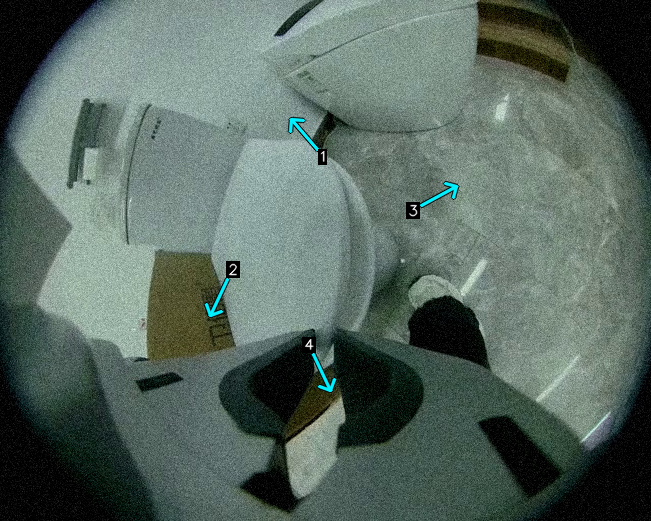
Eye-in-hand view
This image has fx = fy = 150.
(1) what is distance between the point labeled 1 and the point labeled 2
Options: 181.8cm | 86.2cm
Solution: 86.2cm
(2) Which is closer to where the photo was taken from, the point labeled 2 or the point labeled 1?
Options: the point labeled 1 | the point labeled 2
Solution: the point labeled 2
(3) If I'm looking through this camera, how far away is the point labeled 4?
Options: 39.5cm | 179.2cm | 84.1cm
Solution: 39.5cm
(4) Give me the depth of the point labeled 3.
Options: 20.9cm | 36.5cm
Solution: 36.5cm
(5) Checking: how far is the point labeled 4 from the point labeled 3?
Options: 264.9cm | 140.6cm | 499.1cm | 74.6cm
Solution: 74.6cm
